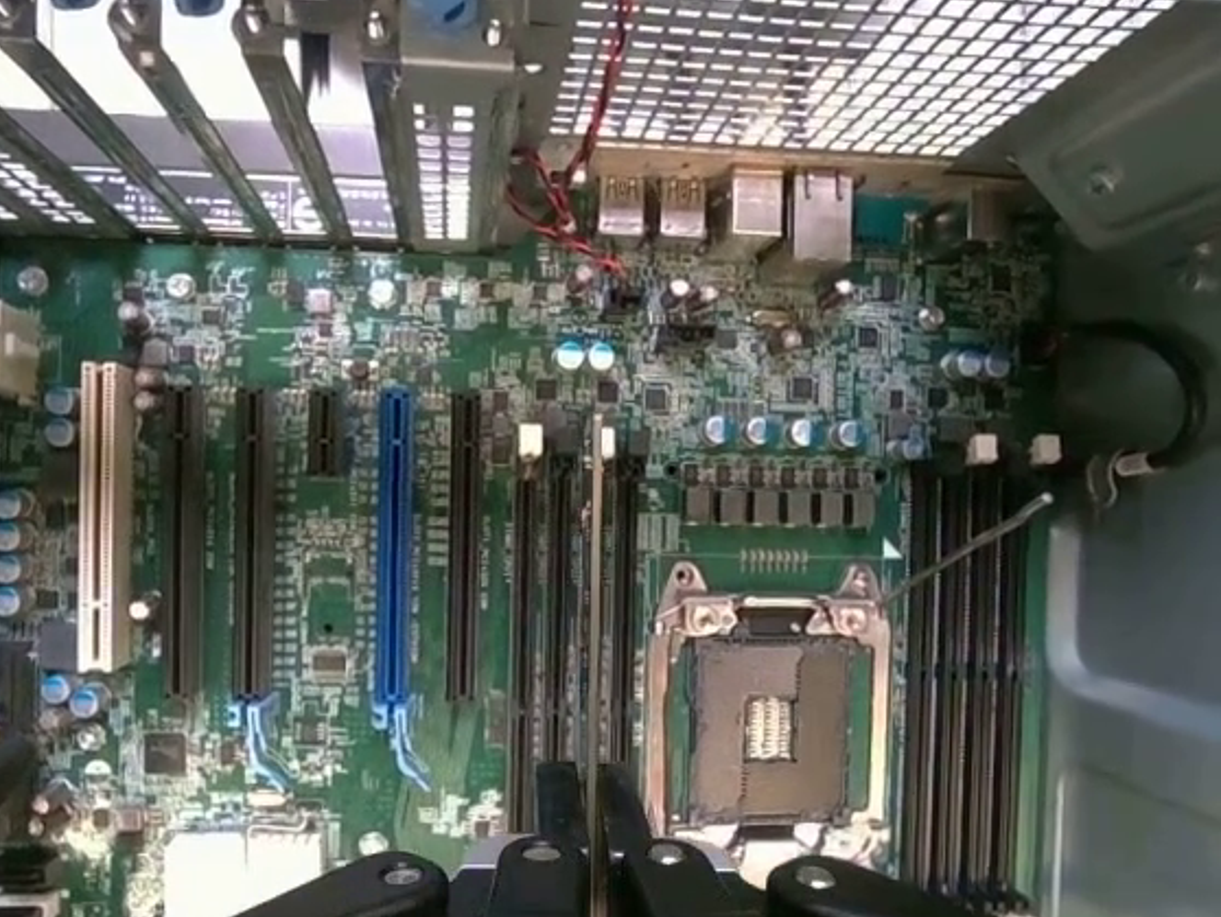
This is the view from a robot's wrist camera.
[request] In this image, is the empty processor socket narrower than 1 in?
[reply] no
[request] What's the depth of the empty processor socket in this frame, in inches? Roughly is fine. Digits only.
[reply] 10
